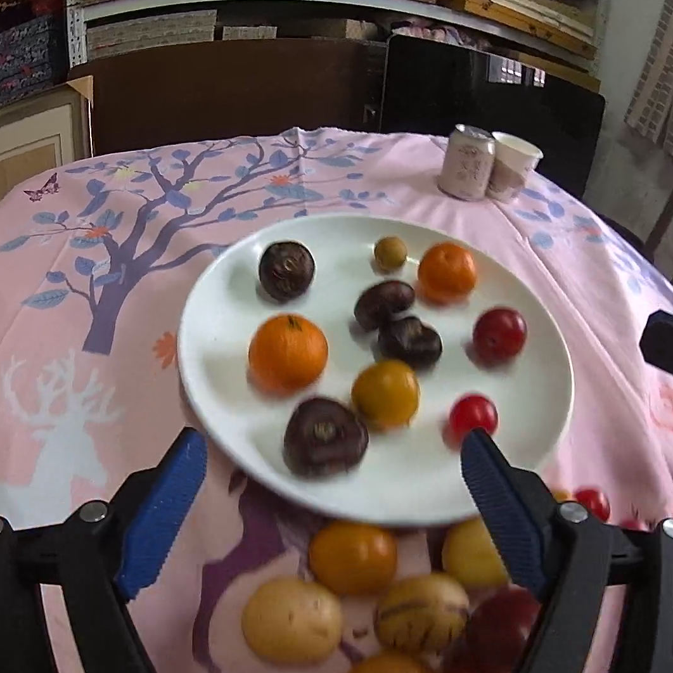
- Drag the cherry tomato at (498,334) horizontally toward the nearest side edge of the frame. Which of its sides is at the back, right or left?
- Left
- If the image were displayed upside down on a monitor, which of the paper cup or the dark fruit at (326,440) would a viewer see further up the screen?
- The dark fruit
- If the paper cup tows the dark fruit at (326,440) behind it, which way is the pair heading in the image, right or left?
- Right
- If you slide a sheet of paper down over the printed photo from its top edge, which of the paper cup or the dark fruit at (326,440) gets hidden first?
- The paper cup
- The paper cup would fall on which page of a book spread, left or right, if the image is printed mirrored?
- Left
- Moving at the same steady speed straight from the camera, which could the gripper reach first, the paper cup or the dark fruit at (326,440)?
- The dark fruit
